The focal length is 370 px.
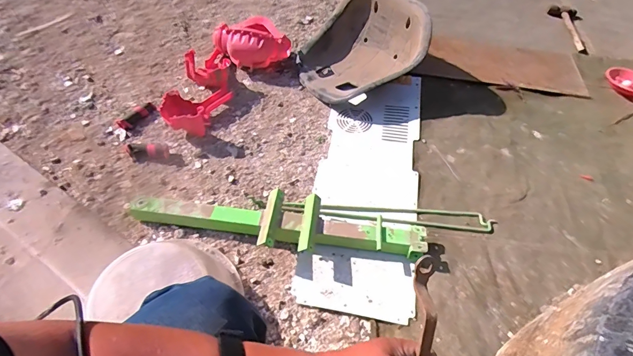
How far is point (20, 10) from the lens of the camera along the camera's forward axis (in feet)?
5.85

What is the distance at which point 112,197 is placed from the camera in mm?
1029

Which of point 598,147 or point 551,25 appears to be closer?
point 598,147

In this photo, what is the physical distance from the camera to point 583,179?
1056 mm

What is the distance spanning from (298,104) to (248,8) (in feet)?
1.85

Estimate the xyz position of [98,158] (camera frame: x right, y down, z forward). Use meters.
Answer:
(-0.649, -0.058, 1.110)

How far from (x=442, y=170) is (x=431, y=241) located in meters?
0.23

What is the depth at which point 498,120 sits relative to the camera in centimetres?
121.6

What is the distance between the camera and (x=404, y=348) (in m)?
0.36

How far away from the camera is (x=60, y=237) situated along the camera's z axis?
3.111 feet

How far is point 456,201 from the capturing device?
3.435ft

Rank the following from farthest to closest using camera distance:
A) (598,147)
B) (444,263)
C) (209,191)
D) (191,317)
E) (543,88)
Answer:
1. (543,88)
2. (598,147)
3. (209,191)
4. (444,263)
5. (191,317)

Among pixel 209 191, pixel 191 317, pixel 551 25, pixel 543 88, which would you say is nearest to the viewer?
pixel 191 317

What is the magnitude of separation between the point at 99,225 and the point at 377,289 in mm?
731

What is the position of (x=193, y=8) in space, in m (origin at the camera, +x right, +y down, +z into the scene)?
(-0.490, -0.673, 1.487)

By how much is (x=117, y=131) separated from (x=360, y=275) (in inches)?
33.94

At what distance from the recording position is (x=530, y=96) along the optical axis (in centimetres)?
129.1

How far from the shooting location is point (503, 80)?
132.9 centimetres

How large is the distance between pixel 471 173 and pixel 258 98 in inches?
28.15

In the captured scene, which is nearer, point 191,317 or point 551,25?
point 191,317

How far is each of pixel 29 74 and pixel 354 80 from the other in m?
1.17

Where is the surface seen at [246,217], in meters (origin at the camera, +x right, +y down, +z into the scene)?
(-0.181, 0.102, 0.957)

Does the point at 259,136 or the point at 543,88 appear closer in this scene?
the point at 259,136
